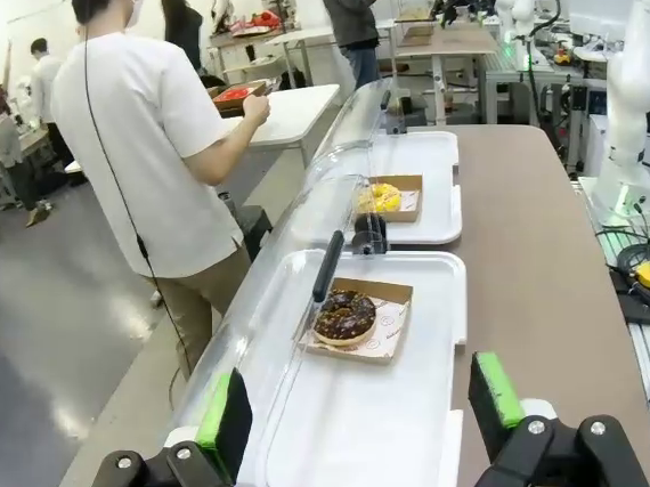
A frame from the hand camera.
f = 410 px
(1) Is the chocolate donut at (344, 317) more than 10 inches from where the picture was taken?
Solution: Yes
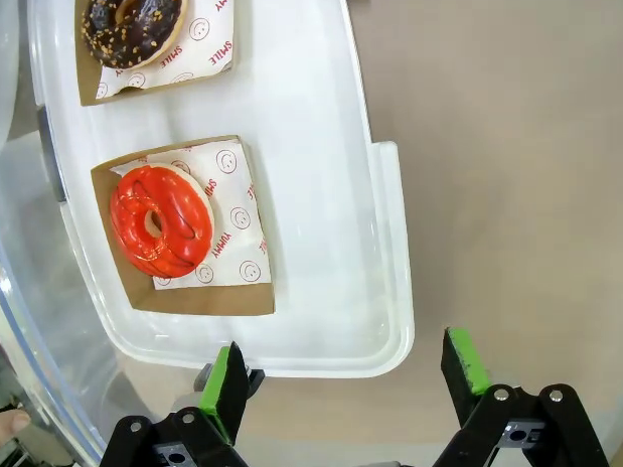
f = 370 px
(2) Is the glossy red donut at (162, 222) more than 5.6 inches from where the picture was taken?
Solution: Yes
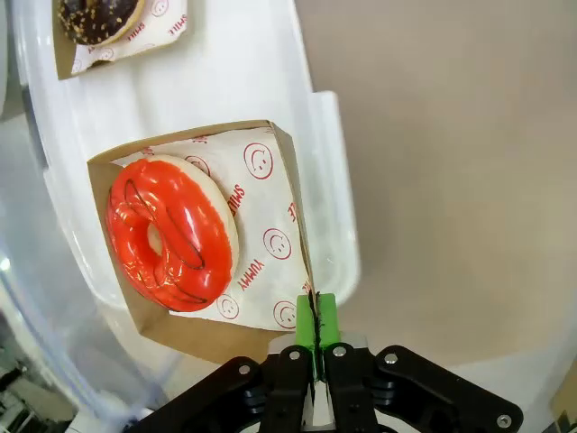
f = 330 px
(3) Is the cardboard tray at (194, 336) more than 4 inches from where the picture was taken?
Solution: Yes
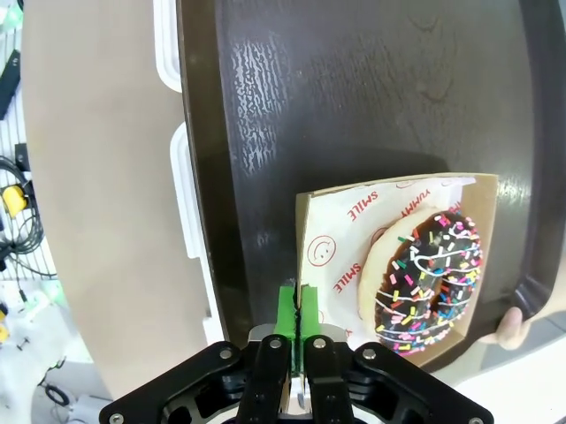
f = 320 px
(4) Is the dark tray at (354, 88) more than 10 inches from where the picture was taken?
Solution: No
